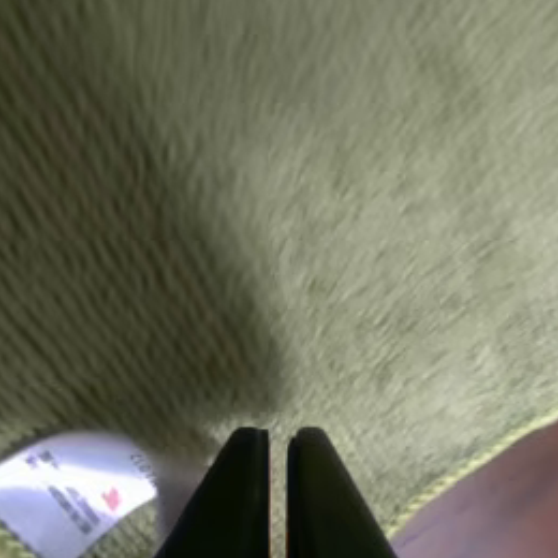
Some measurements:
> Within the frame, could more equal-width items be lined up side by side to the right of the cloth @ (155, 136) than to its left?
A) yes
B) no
A
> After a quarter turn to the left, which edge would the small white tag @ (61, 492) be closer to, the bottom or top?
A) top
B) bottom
B
